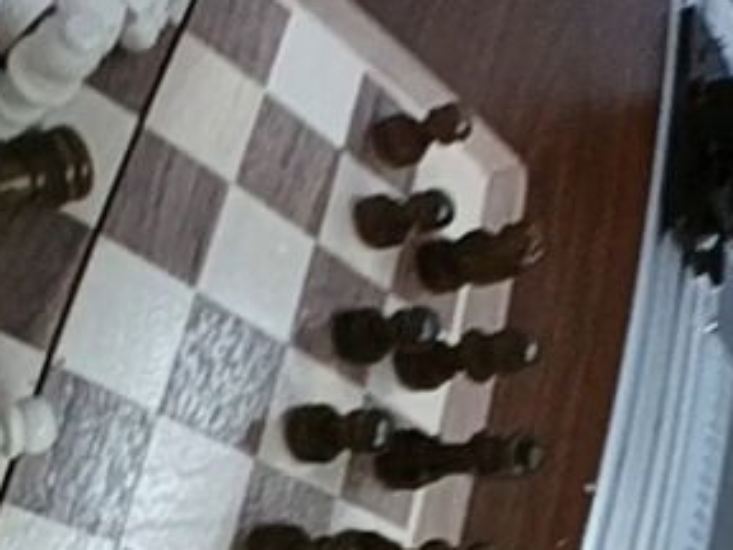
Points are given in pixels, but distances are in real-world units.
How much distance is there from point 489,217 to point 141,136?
135 mm

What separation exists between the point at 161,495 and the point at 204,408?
0.076 feet

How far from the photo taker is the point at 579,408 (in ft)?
1.189

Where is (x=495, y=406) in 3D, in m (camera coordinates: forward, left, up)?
(0.317, -0.048, -0.048)

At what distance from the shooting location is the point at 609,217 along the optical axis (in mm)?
411

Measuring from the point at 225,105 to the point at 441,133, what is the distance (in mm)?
63

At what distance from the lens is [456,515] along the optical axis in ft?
0.834

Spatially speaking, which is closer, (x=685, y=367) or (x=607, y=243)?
(x=607, y=243)

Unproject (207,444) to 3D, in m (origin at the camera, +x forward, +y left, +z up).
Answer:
(0.192, 0.036, -0.039)

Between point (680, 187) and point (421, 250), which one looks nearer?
point (421, 250)

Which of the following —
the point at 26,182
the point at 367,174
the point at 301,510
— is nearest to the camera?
the point at 26,182

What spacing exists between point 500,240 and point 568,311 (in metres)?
0.137

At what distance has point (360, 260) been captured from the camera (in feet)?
0.786

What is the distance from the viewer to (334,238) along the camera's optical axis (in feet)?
0.767

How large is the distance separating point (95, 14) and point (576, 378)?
26.3 cm

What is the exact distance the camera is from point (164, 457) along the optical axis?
0.600 feet

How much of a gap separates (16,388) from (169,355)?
0.125ft

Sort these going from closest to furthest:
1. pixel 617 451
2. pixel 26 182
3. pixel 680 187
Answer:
1. pixel 26 182
2. pixel 617 451
3. pixel 680 187

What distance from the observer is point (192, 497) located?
7.34 inches

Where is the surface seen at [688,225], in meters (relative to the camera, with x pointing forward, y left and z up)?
(0.475, -0.185, 0.033)

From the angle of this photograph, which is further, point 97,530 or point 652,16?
point 652,16

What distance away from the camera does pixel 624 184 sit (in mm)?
431

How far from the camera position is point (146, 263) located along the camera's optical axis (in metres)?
0.189
